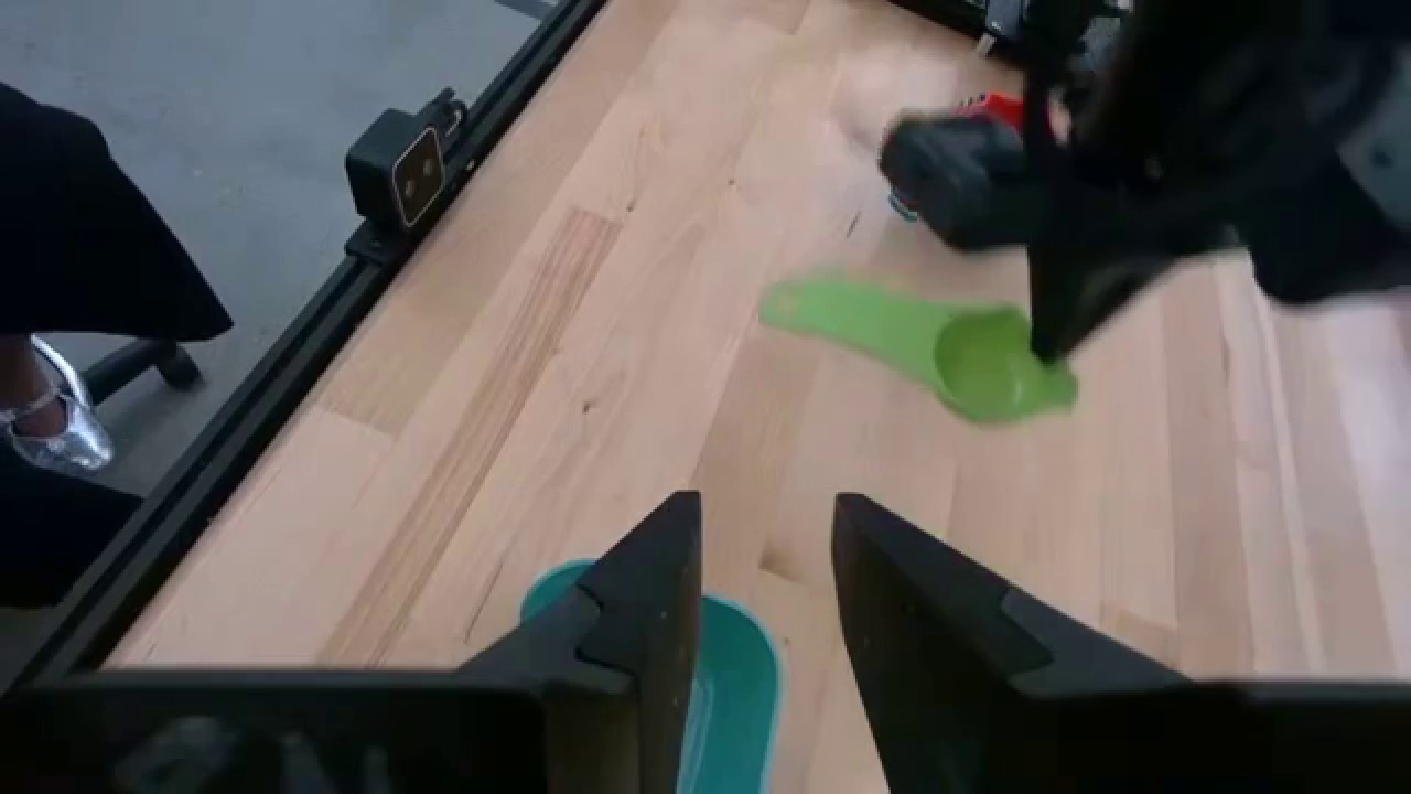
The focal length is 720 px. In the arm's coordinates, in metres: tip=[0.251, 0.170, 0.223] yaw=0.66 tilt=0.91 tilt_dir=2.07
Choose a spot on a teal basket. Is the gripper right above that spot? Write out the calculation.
Teal basket: pixel (733, 717)
Spot straight below the gripper: (615, 711)
Gap right in the image ~ 0.046 m
Gap up in the image ~ -0.005 m
Image right, in the arm's axes = (cos(yaw), sin(yaw)) = (cos(0.66), sin(0.66)) = (0.790, 0.613)
Image up, in the arm's axes = (-sin(yaw), cos(yaw)) = (-0.613, 0.790)
Move = gap right * image right + gap up * image up = 0.046 * (0.790, 0.613) + (-0.005) * (-0.613, 0.790) = (0.039, 0.024) m
New position = tip + move = (0.251, 0.170) + (0.039, 0.024) = (0.290, 0.194) m
Distance to move = sqrt(0.039**2 + 0.024**2) = 0.046 m
Lined up (within 0.02 m)? 0.046 >= 0.02, so no
